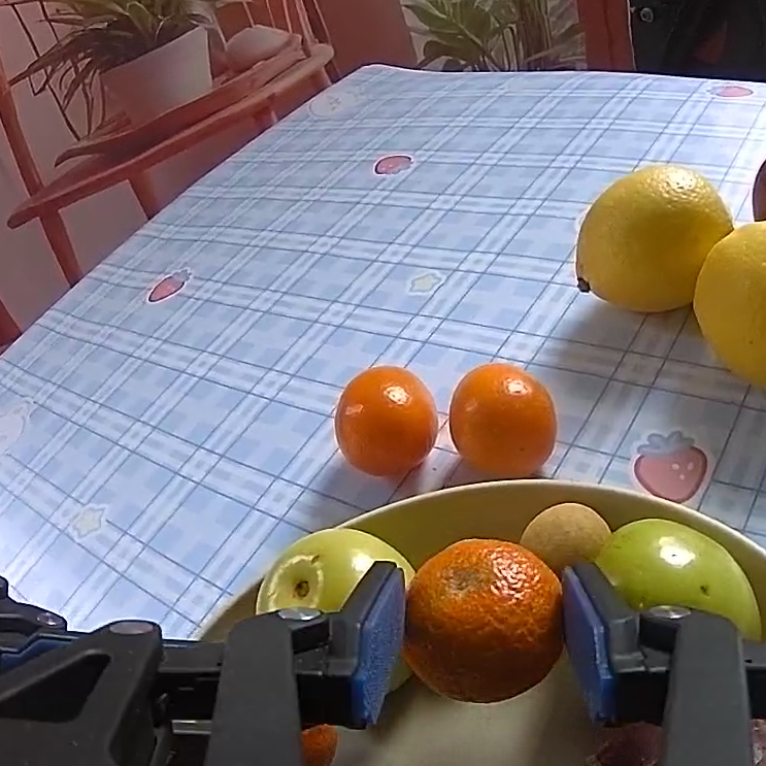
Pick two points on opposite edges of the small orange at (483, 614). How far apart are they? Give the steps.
Physical span ≈ 2.9 cm
Endpoints: (483, 539), (483, 701)
Apparent span = 701 − 539 = 162 px
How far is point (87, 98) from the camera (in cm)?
78.2
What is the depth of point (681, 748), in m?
0.064
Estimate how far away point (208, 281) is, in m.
0.425
